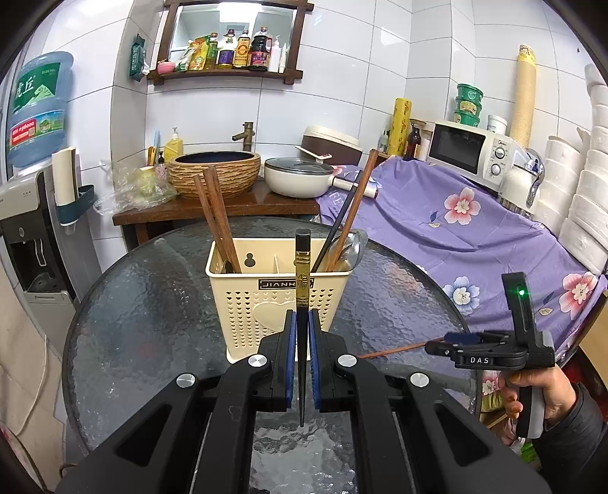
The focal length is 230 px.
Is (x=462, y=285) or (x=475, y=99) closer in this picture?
(x=462, y=285)

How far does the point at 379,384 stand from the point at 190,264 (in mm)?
479

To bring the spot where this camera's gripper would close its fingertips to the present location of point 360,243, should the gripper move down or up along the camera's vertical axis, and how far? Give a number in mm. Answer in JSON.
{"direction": "up", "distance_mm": 47}

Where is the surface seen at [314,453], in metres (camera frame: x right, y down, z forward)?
(0.011, 0.219, 0.190)

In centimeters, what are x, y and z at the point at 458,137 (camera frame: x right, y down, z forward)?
(70.5, -54.1, 79.1)

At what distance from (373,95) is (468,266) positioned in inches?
43.06

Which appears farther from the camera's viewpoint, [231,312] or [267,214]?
[267,214]

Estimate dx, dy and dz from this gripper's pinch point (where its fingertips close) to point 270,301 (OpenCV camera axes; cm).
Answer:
(-3.3, 1.0, 9.6)

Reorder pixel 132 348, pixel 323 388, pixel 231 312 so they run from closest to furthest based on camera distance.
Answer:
pixel 323 388 < pixel 231 312 < pixel 132 348

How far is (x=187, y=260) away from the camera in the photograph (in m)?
0.47

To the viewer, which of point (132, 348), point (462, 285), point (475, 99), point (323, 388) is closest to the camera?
point (323, 388)

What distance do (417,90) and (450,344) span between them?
1456mm

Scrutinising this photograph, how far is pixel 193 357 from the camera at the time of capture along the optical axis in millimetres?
278

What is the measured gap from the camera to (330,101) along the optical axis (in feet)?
3.51

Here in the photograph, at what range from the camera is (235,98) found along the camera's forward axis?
92.6cm

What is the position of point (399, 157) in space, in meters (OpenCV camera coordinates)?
(0.511, -0.522, 1.093)

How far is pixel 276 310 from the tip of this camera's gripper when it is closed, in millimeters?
110

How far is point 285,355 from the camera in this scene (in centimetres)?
8.4

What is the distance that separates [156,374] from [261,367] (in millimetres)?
274

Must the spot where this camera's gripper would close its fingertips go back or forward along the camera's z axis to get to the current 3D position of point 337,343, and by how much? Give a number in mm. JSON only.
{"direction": "back", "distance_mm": 38}

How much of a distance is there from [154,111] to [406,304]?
1303 mm

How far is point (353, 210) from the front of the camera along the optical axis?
230 millimetres

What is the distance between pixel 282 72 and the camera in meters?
0.86

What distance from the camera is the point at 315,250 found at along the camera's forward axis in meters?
0.28

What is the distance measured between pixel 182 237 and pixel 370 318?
0.49 meters

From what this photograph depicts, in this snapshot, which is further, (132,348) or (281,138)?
(281,138)

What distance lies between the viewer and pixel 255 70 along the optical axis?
31.62 inches
